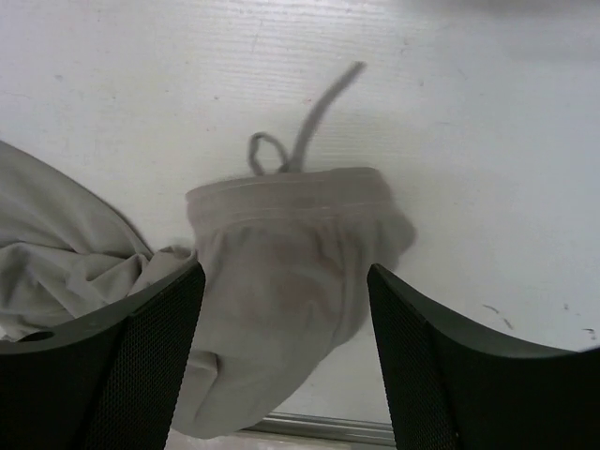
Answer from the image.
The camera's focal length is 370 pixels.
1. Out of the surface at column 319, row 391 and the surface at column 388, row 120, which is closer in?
Out of the surface at column 319, row 391 and the surface at column 388, row 120, closest to the camera is the surface at column 388, row 120.
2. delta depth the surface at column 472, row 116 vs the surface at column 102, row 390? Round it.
The distance from the camera to the surface at column 472, row 116 minus the distance to the surface at column 102, row 390 comes out to 18 cm.
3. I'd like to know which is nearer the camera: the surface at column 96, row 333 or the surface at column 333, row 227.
Of the surface at column 96, row 333 and the surface at column 333, row 227, the shallower in depth is the surface at column 96, row 333.
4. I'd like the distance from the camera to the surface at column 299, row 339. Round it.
From the lens, the surface at column 299, row 339 is about 29 cm away.
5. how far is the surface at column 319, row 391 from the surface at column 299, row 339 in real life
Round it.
The 3D distance between the surface at column 299, row 339 and the surface at column 319, row 391 comes to 9 cm.
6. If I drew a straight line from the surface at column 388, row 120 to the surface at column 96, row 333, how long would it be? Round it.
The surface at column 96, row 333 lies at a distance from the surface at column 388, row 120 of about 23 cm.
